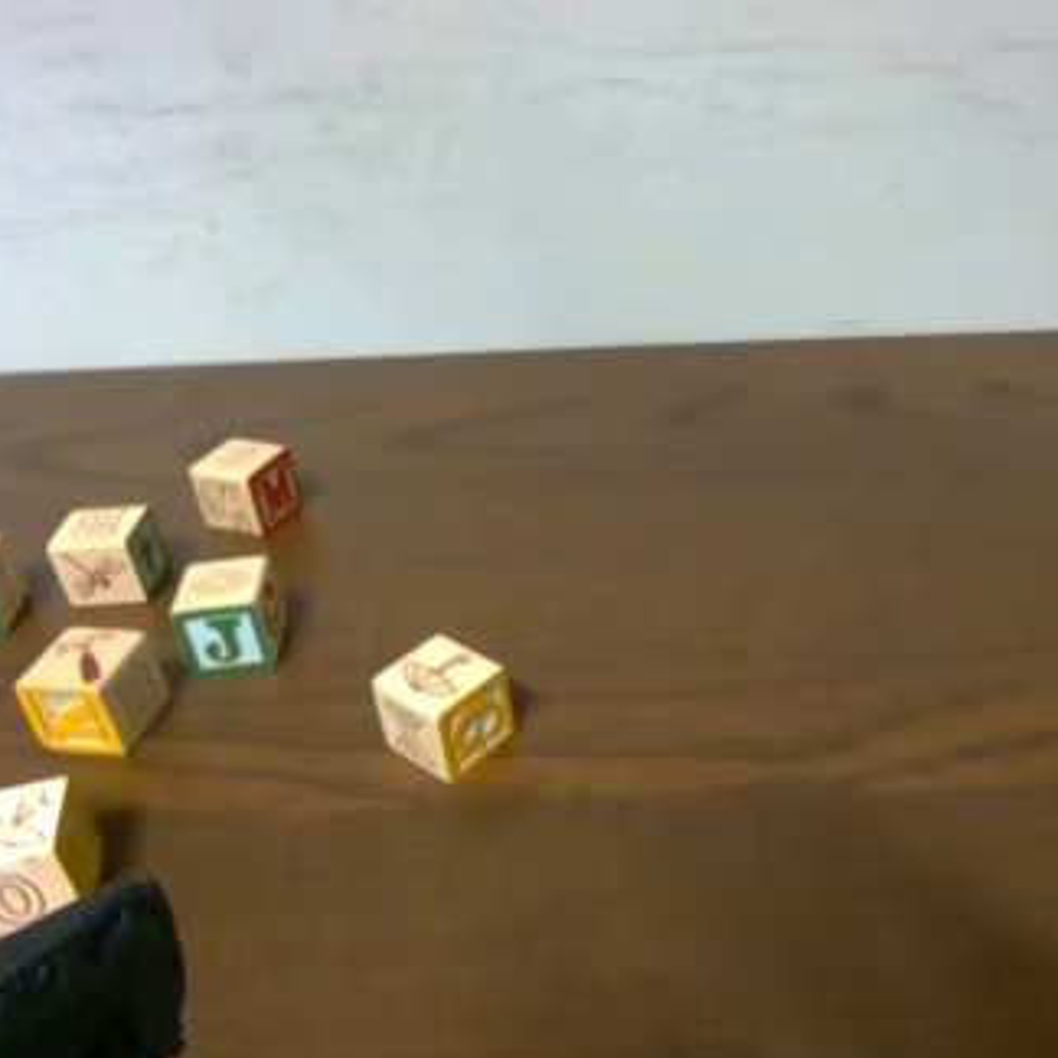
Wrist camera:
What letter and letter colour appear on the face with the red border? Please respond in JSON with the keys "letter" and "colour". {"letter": "M", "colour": "red"}
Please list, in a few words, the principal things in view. Wooden blocks, brown wooden surface, pale backdrop, dark gripper tip
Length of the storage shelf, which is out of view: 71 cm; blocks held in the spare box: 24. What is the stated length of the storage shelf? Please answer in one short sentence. The storage shelf is 71 cm long.
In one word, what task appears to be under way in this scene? Sorting
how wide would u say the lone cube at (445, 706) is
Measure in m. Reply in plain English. Width-wise, the lone cube at (445, 706) comes in at 0.044 m.
